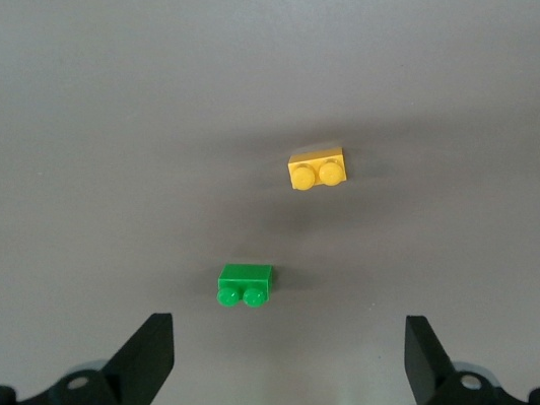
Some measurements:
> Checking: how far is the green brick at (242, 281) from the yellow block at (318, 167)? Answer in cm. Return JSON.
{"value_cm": 17.6}
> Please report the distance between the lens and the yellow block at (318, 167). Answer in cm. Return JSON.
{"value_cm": 44.0}
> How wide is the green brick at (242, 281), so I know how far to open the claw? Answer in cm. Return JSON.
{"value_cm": 6.6}
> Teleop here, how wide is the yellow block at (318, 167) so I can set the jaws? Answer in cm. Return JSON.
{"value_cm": 3.7}
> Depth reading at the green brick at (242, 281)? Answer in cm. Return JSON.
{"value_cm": 48.9}
